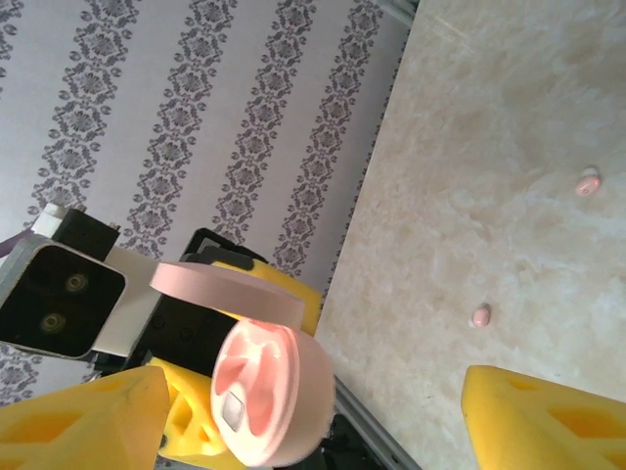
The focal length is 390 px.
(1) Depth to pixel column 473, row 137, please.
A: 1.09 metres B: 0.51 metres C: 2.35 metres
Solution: B
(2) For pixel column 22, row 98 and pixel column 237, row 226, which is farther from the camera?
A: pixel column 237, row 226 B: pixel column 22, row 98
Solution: A
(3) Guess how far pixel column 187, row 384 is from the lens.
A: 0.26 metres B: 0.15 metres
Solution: B
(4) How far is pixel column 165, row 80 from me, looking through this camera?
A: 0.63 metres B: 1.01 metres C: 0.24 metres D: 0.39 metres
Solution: A
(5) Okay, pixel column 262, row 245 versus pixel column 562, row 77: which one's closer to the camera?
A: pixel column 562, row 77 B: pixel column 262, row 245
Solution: A
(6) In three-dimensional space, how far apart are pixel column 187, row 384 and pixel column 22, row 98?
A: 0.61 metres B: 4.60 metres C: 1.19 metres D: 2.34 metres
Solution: A
